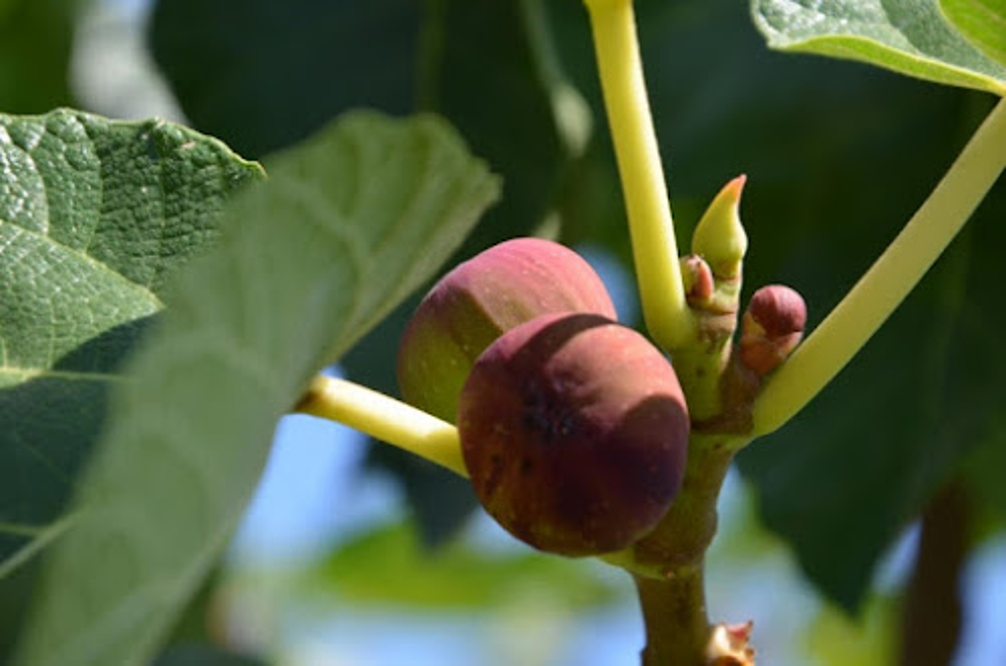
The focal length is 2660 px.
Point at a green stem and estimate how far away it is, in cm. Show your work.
Pixel: (385, 419)
Endpoints: (308, 387), (463, 459)
Size in the image = sqrt((463 - 308)^2 + (459 - 387)^2) = 171 px
Actual size: about 3.0 cm
Depth = focal length * actual size / size in the image = 2660 * 3.0 / 171 = 46.7 cm
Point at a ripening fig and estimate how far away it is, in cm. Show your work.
Pixel: (574, 433)
Endpoints: (536, 318), (612, 550)
Size in the image = sqrt((612 - 536)^2 + (550 - 318)^2) = 244 px
Actual size: about 4.0 cm
Depth = focal length * actual size / size in the image = 2660 * 4.0 / 244 = 43.6 cm
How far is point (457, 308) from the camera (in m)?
0.472
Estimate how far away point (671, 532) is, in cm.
46.8
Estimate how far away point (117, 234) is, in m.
0.527
